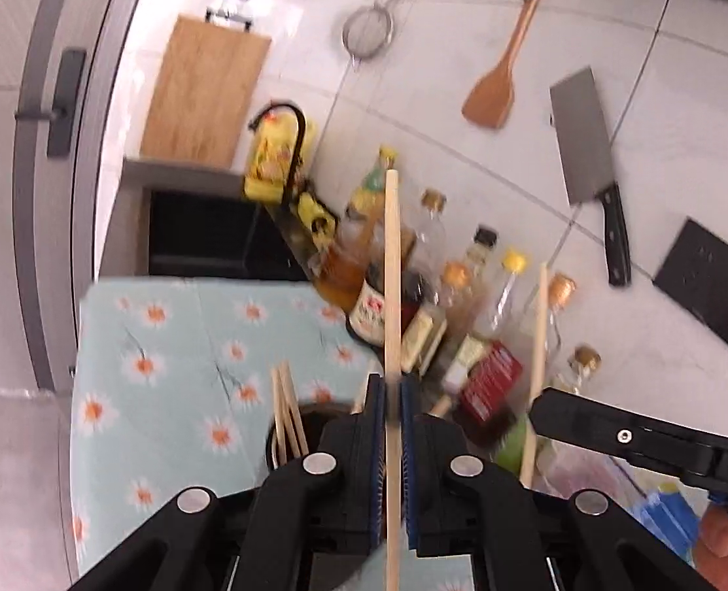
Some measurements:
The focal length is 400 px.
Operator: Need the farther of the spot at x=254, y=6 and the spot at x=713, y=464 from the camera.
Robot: The spot at x=254, y=6.
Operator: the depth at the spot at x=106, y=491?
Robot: The camera is 28.8 centimetres from the spot at x=106, y=491.
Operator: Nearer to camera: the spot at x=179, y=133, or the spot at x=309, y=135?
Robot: I'd say the spot at x=179, y=133.
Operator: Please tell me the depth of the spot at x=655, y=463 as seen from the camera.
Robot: The spot at x=655, y=463 sits about 10.5 centimetres away.
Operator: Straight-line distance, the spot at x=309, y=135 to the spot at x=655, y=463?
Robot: Roughly 105.7 centimetres in a straight line.
